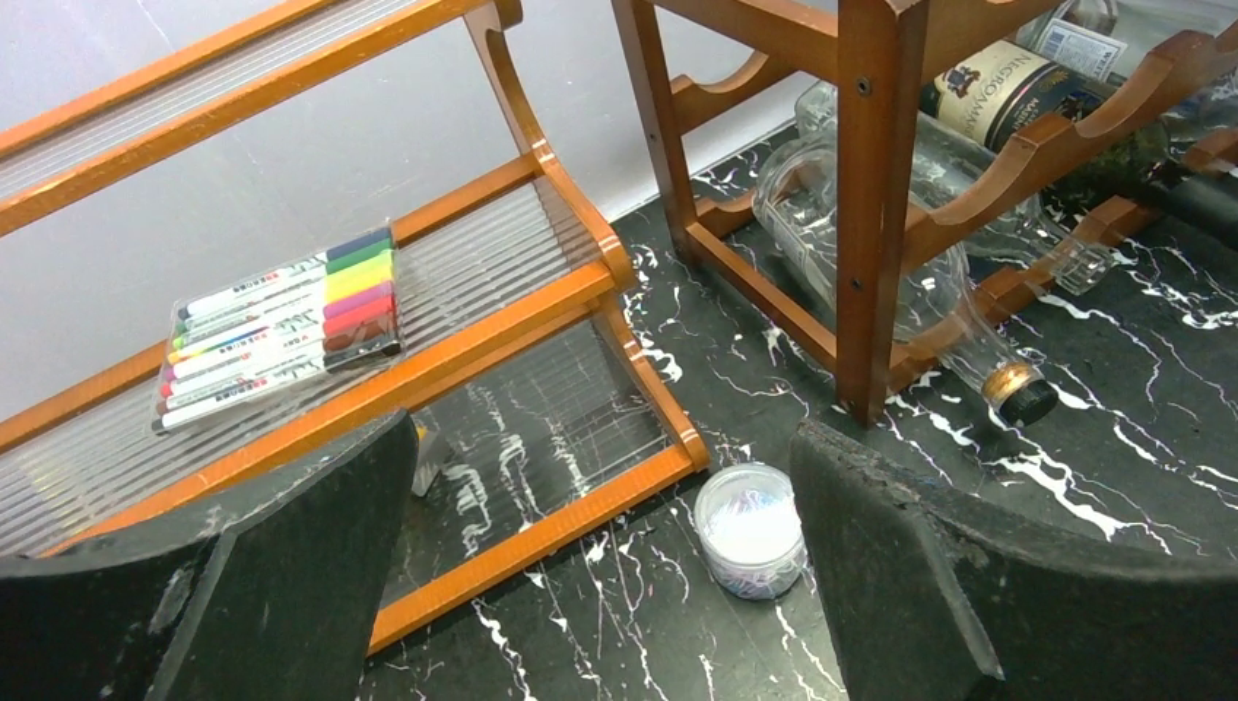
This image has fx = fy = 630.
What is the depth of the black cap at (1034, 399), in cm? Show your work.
Physical size ≈ 2.8 cm
Endpoints: (1006, 421), (1052, 387)
Size in the image = √((1052 - 1006)² + (421 - 387)²) = 57 px
Distance from the camera = focal length · physical size / size in the image = 630 · 2.8 / 57 = 30.9 cm
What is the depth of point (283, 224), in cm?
51.0
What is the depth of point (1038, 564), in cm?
6.5
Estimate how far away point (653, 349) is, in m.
0.493
